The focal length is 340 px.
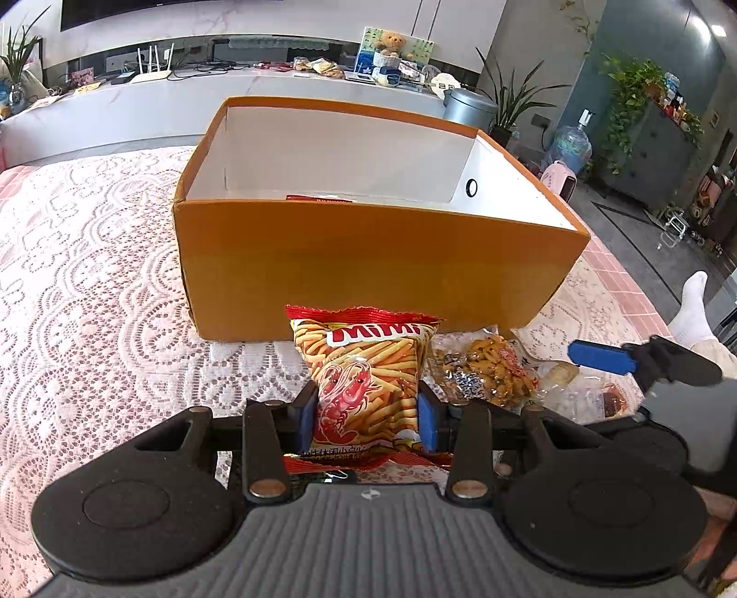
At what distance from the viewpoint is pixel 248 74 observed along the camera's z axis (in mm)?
1216

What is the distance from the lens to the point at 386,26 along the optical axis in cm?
134.5

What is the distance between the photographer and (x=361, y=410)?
4.95 inches

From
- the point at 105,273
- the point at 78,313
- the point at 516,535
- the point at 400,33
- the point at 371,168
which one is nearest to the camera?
the point at 516,535

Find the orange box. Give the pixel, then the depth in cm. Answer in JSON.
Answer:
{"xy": [368, 272], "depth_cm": 21.1}

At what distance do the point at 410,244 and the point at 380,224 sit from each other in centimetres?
2.5

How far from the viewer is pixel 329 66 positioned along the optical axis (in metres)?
1.378

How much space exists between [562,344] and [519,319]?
2.73 inches

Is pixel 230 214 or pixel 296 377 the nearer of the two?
pixel 230 214

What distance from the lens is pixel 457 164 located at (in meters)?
0.395

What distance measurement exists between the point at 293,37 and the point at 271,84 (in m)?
0.366

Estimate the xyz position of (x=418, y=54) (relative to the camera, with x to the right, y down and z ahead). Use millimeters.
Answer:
(254, -1376, 1484)

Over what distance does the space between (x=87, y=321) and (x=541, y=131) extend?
2.673 m

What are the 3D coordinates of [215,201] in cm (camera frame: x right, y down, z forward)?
(-7.6, -5.2, 15.1)

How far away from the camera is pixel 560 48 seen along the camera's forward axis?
1508 mm

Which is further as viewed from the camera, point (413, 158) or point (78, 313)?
point (413, 158)

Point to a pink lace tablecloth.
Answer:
(92, 294)

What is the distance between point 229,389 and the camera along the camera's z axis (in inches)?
8.38

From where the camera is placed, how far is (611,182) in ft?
6.937
